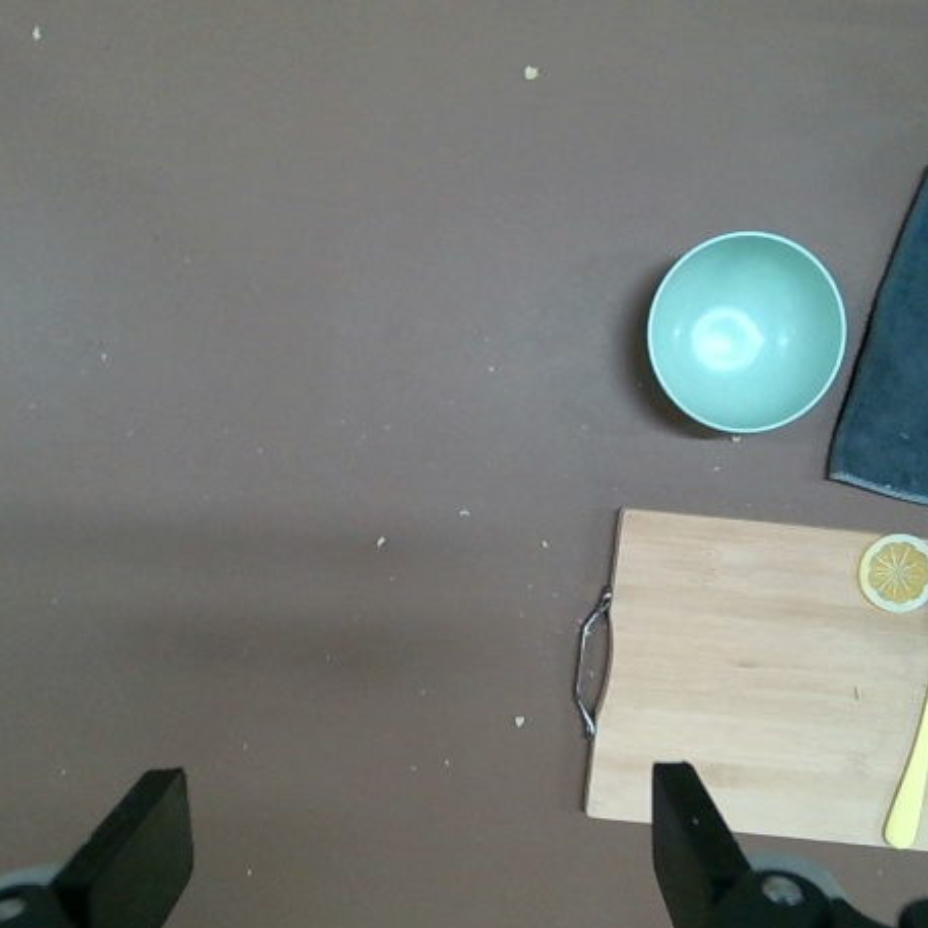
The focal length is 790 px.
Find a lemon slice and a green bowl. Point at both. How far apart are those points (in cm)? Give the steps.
Lemon slice: at (898, 567), depth ≈ 57.4 cm
Green bowl: at (748, 313), depth ≈ 55.8 cm
Difference across the image ≈ 21.7 cm
Depth difference = 57.4 - 55.8 = 1.6 cm
Total distance = √(difference across the image² + depth difference²) = √(21.7² + 1.6²) = 21.8 cm
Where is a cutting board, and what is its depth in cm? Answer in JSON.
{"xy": [758, 671], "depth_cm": 58.3}
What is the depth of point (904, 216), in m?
0.566
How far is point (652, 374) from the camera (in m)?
0.577
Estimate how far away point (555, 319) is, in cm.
57.4
